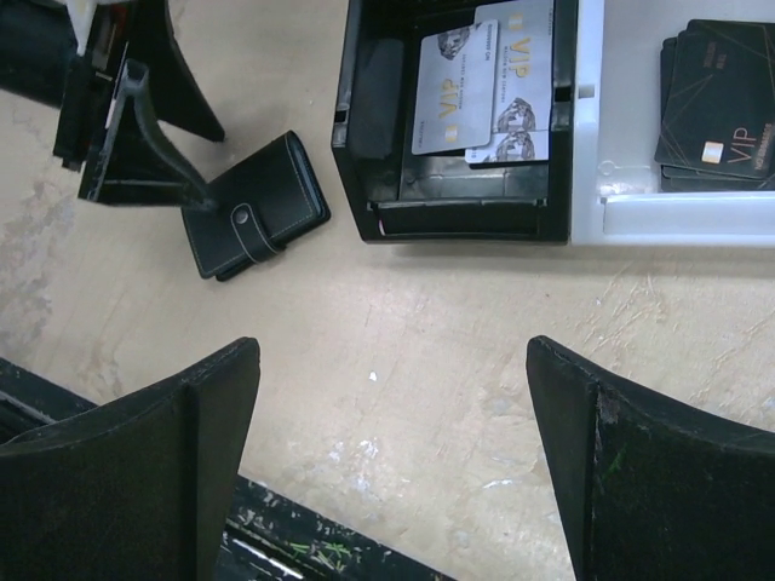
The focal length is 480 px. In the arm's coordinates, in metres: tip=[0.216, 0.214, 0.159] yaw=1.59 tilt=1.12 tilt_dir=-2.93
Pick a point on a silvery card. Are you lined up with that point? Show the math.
Silvery card: pixel (453, 114)
Going straight down, the gripper lands at: (486, 367)
Error right in the picture ≈ -0.011 m
Error up in the picture ≈ 0.160 m
Picture right, in the arm's axes = (cos(yaw), sin(yaw)) = (cos(1.59), sin(1.59)) = (-0.019, 1.000)
Picture up, in the arm's axes = (-sin(yaw), cos(yaw)) = (-1.000, -0.019)
Move = error right × picture right + error up × picture up = -0.011 × (-0.019, 1.000) + 0.160 × (-1.000, -0.019) = (-0.160, -0.014) m
New position = tip + move = (0.216, 0.214) + (-0.160, -0.014) = (0.056, 0.200) m
Length of the move = √((-0.160)² + (-0.014)²) = 0.161 m
Lined up (within 0.02 m)? 0.161 ≥ 0.02, so no
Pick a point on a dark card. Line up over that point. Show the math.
Dark card: pixel (719, 109)
Going straight down, the gripper lands at: (486, 367)
Error right in the picture ≈ 0.134 m
Error up in the picture ≈ 0.134 m
Picture right, in the arm's axes = (cos(yaw), sin(yaw)) = (cos(1.59), sin(1.59)) = (-0.019, 1.000)
Picture up, in the arm's axes = (-sin(yaw), cos(yaw)) = (-1.000, -0.019)
Move = error right × picture right + error up × picture up = 0.134 × (-0.019, 1.000) + 0.134 × (-1.000, -0.019) = (-0.137, 0.131) m
New position = tip + move = (0.216, 0.214) + (-0.137, 0.131) = (0.079, 0.345) m
Length of the move = √((-0.137)² + 0.131²) = 0.190 m
Lined up before the move (within 0.02 m)? 0.190 ≥ 0.02, so no
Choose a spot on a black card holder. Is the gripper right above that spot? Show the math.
Black card holder: pixel (270, 199)
Going straight down, the gripper lands at: (486, 367)
Error right in the picture ≈ -0.143 m
Error up in the picture ≈ 0.119 m
Picture right, in the arm's axes = (cos(yaw), sin(yaw)) = (cos(1.59), sin(1.59)) = (-0.019, 1.000)
Picture up, in the arm's axes = (-sin(yaw), cos(yaw)) = (-1.000, -0.019)
Move = error right × picture right + error up × picture up = -0.143 × (-0.019, 1.000) + 0.119 × (-1.000, -0.019) = (-0.116, -0.145) m
New position = tip + move = (0.216, 0.214) + (-0.116, -0.145) = (0.100, 0.069) m
Length of the move = √((-0.116)² + (-0.145)²) = 0.186 m
Lined up (within 0.02 m)? 0.186 ≥ 0.02, so no
